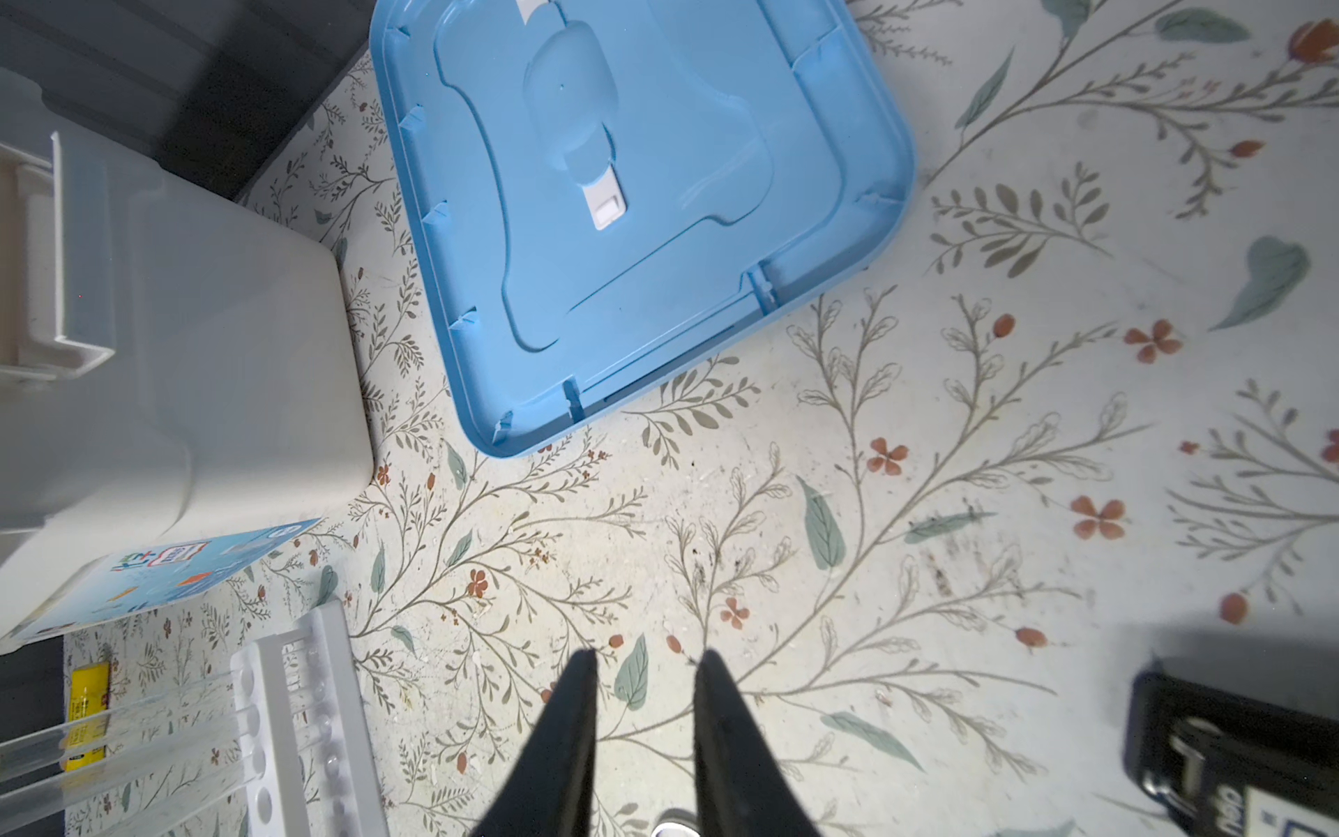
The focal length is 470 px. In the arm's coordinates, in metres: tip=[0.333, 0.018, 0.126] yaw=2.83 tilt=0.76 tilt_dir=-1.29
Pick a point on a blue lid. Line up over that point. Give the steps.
Blue lid: at (653, 217)
Spot straight below the gripper: (768, 572)
Offset right in the picture ≈ -0.046 m
Offset up in the picture ≈ 0.153 m
Picture right, in the arm's axes = (cos(yaw), sin(yaw)) = (cos(2.83), sin(2.83)) = (-0.952, 0.307)
Picture up, in the arm's axes = (-sin(yaw), cos(yaw)) = (-0.307, -0.952)
Move = offset right * picture right + offset up * picture up = -0.046 * (-0.952, 0.307) + 0.153 * (-0.307, -0.952) = (-0.003, -0.160) m
Target = tip + move = (0.333, 0.018) + (-0.003, -0.160) = (0.330, -0.142) m
Length of the move = sqrt((-0.003)^2 + (-0.160)^2) = 0.160 m
Lined up before moving (within 0.02 m)? 0.160 >= 0.02, so no
